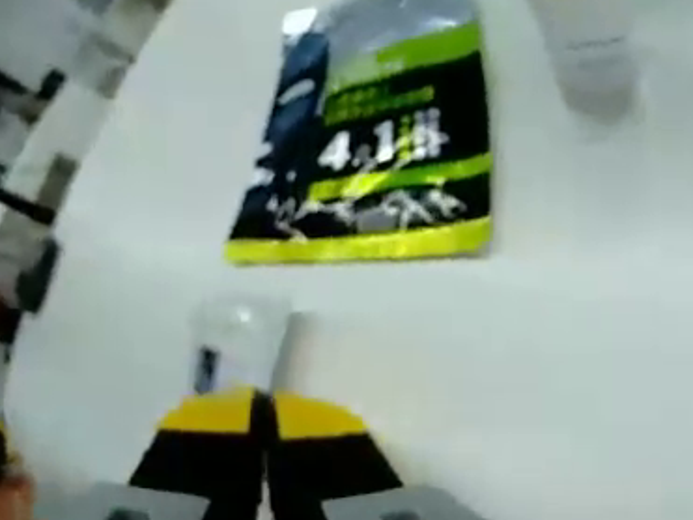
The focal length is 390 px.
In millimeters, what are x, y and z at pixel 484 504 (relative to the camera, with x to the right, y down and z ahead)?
(59, 96, 129)

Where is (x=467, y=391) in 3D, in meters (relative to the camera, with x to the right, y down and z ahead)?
(0.051, 0.054, 0.153)

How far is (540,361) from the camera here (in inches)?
5.52

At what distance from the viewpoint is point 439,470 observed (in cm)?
14.5

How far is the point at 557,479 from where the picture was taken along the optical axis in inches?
4.62

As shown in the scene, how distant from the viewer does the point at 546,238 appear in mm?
155

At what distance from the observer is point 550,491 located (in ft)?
0.384

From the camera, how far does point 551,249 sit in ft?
0.500

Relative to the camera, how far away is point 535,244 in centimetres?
15.8

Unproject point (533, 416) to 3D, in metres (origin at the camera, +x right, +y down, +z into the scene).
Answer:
(0.074, 0.061, 0.134)

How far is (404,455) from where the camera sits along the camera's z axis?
0.512 feet

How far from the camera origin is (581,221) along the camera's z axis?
14.7cm
